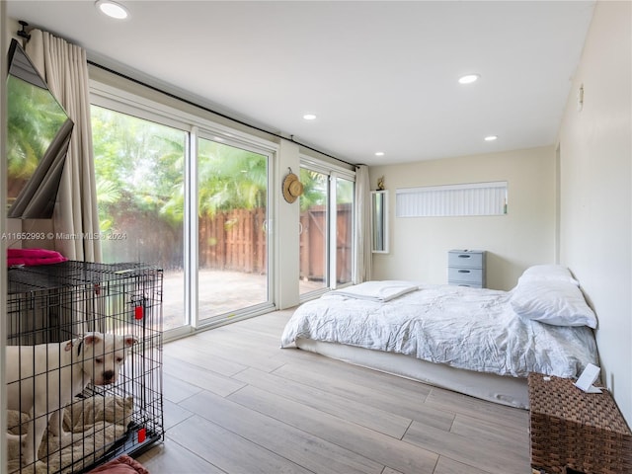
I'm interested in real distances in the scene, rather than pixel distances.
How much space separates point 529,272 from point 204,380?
295cm

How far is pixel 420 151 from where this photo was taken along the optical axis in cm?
511

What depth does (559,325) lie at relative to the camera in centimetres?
199

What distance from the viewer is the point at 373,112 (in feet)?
11.4

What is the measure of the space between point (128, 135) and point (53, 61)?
765 mm

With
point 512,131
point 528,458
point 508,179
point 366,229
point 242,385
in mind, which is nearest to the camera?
point 528,458

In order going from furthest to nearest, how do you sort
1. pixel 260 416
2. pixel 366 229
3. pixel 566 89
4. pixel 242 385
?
pixel 366 229 → pixel 566 89 → pixel 242 385 → pixel 260 416

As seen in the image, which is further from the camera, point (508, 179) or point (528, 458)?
point (508, 179)

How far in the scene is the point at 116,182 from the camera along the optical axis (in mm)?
2707

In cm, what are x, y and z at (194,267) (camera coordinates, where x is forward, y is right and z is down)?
(328, -122, 30)

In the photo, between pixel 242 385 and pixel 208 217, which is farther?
pixel 208 217

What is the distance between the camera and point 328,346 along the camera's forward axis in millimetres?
2734

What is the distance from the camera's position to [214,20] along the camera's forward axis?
198 cm

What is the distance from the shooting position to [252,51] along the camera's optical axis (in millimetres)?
2311

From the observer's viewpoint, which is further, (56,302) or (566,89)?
(566,89)

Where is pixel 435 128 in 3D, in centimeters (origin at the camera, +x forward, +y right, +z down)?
(398, 146, -132)

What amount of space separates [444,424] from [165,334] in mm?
2484

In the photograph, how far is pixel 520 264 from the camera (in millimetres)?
4988

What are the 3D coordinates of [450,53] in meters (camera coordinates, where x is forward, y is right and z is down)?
(2.31, 0.95, -1.29)

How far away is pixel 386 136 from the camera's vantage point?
14.3 ft

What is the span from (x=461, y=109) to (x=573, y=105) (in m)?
0.91

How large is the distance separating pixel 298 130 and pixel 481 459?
371cm

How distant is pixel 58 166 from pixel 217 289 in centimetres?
205
